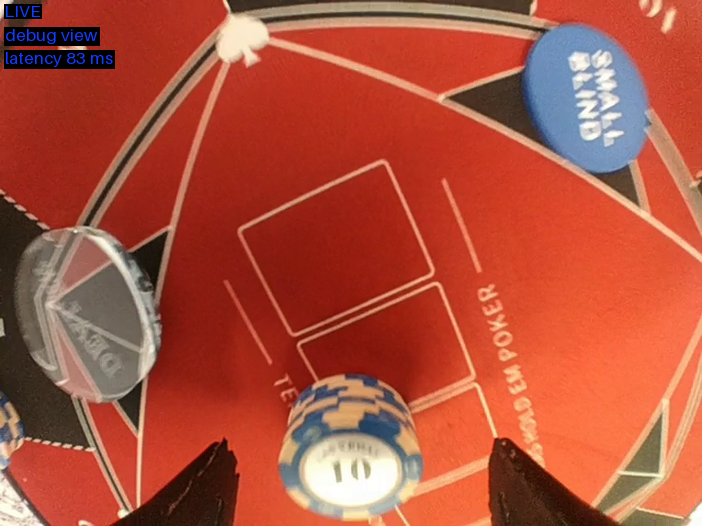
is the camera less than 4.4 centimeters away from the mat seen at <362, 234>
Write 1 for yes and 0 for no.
0

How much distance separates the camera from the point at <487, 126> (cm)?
9.5 centimeters

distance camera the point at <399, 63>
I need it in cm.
9.1 centimeters

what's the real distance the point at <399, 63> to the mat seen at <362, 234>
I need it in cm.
5.0 centimeters

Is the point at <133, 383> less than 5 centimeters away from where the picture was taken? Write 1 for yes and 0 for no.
0

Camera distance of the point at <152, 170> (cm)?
9.6 centimeters

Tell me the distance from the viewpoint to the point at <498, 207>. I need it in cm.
10.0 centimeters

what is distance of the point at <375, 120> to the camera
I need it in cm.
9.5 centimeters

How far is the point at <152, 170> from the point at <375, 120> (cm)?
6.6 centimeters

